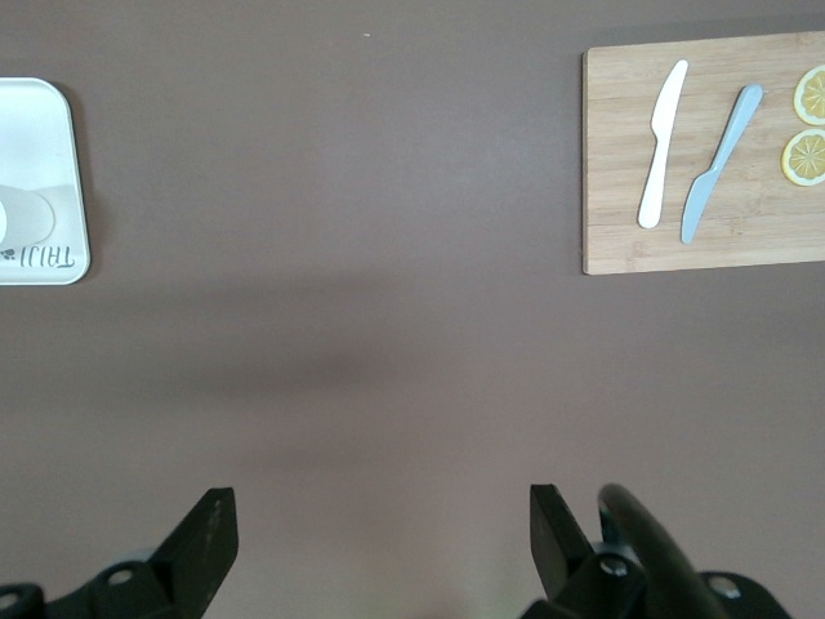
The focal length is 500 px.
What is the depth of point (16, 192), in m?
0.547
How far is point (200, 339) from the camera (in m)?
0.588
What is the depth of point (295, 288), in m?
0.576
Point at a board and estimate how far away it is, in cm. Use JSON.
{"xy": [748, 213], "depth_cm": 55.0}
